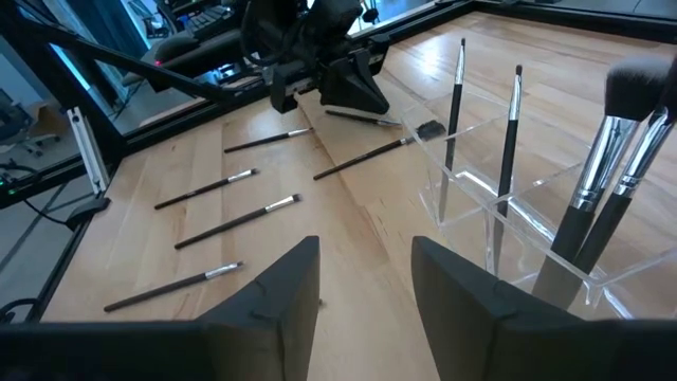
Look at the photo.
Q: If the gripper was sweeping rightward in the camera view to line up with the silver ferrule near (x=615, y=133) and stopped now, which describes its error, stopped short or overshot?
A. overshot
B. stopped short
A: B
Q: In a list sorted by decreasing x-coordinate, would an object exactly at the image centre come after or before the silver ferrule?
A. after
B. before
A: A
